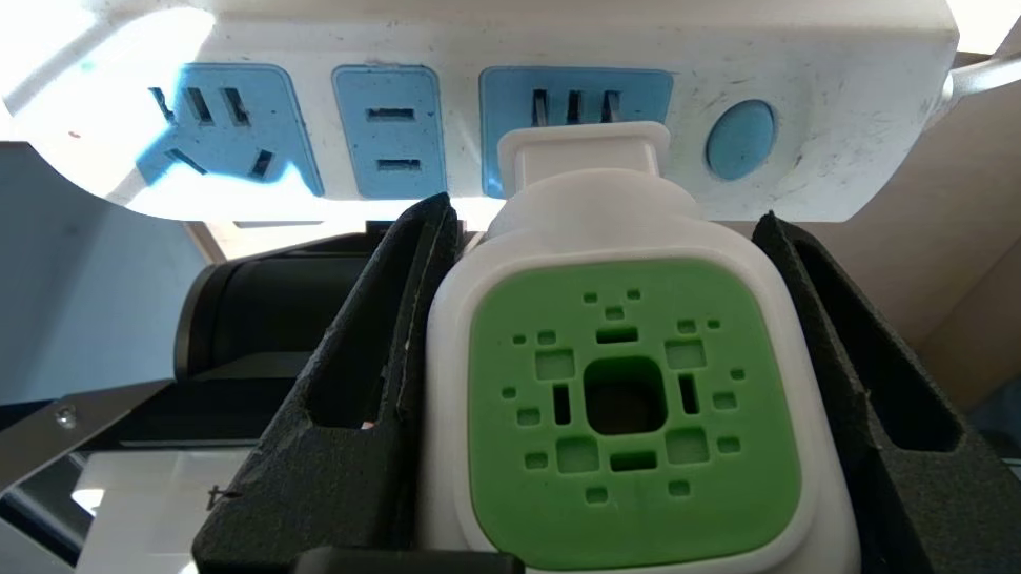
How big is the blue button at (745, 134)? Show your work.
Real span ≈ 2.1 cm
Edges: (711, 169), (771, 109)
Apparent span = √((771 - 711)² + (169 - 109)²) = 85 px
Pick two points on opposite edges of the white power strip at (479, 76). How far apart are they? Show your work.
Real span ≈ 21.4 cm
Edges: (8, 71), (943, 81)
Apparent span = √((943 - 8)² + (81 - 71)²) = 935 px
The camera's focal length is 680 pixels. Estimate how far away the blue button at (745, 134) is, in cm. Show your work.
Depth = focal length · real span / apparent span = 680 · 2.1 / 85 = 16.8 cm
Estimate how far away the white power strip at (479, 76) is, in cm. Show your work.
Depth = focal length · real span / apparent span = 680 · 21.4 / 935 = 15.6 cm
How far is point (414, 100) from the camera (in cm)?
15.7
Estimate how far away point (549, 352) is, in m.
0.089
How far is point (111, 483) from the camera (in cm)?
32.0
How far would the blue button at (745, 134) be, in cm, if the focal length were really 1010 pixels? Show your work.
Depth = focal length · real span / apparent span = 1010 · 2.1 / 85 = 25.0 cm
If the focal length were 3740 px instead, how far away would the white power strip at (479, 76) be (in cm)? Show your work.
Depth = focal length · real span / apparent span = 3740 · 21.4 / 935 = 85.6 cm
